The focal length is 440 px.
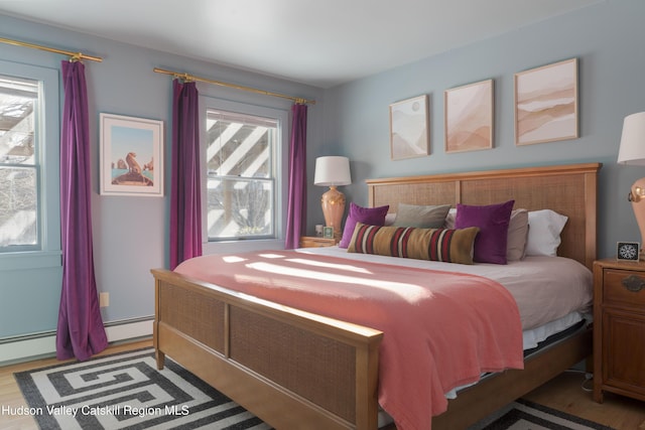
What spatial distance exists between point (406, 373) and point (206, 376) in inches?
54.3

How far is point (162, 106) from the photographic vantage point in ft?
12.6

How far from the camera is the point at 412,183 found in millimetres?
3994

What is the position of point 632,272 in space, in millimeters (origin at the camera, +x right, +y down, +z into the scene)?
(1622, 301, 2299)

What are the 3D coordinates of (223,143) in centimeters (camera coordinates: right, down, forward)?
(-98, -70, 432)

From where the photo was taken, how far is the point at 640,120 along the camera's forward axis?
2.38 metres

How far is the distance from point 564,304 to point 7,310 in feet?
11.9

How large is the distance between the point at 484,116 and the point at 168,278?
8.85ft

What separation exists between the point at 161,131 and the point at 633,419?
12.5 ft

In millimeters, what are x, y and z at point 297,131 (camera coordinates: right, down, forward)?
(-265, -898, 4715)

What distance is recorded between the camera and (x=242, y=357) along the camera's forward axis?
6.98 ft

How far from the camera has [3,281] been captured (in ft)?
10.2

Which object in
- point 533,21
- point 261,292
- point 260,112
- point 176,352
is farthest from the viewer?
point 260,112

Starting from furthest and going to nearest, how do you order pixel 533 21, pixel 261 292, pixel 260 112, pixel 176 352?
pixel 260 112 > pixel 533 21 > pixel 176 352 > pixel 261 292

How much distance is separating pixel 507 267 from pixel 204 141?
2.87m

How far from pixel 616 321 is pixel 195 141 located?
11.2 ft

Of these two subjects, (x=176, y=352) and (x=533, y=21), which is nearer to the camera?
(x=176, y=352)

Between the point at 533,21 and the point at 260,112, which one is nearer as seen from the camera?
the point at 533,21

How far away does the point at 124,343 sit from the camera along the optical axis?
3.59m

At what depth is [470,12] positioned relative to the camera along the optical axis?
10.1ft

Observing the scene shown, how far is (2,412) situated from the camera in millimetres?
2340

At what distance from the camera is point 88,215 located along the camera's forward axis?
3.33 m
